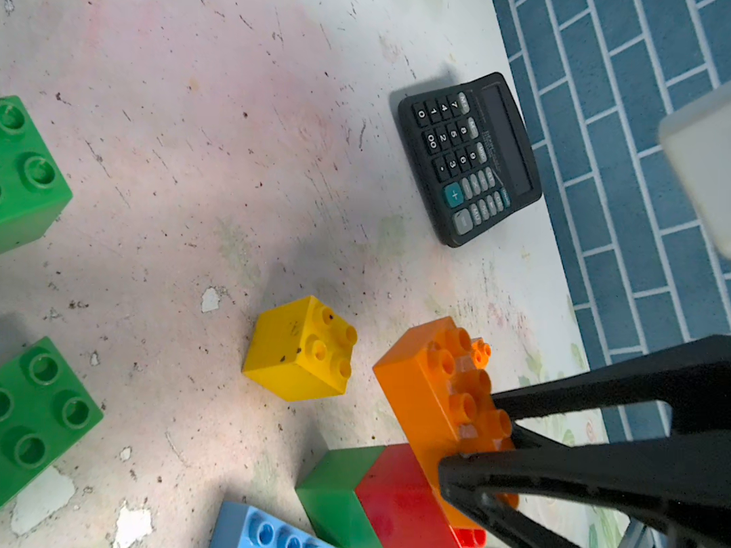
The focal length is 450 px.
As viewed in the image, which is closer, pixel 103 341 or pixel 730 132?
pixel 730 132

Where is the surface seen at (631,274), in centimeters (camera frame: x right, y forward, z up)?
(32.1, 65.7, -0.4)

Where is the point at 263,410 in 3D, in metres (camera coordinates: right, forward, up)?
(-0.050, 0.210, -0.062)

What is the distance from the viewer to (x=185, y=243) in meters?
0.198

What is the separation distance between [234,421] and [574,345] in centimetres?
50.4

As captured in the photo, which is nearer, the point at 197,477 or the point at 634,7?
the point at 197,477

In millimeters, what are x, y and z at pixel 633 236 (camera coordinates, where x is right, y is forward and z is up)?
(320, 655, 41)

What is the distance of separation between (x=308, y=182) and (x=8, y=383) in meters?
0.196

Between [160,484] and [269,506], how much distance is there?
0.057 metres

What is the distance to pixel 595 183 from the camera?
0.676 m

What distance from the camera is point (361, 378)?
0.896 feet

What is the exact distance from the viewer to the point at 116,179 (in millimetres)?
177

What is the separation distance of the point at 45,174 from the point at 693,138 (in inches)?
6.15

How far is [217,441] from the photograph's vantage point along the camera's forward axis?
0.186m

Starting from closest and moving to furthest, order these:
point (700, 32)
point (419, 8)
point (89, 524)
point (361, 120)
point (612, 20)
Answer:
point (89, 524) → point (361, 120) → point (419, 8) → point (700, 32) → point (612, 20)

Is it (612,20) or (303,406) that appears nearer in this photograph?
(303,406)

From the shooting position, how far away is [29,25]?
0.163m

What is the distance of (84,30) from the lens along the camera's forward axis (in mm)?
182

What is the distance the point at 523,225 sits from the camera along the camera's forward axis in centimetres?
55.7

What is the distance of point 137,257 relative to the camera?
177mm

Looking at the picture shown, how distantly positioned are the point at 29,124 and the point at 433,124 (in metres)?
0.324

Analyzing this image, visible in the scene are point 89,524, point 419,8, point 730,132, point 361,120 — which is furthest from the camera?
point 419,8

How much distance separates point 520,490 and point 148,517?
5.11 inches
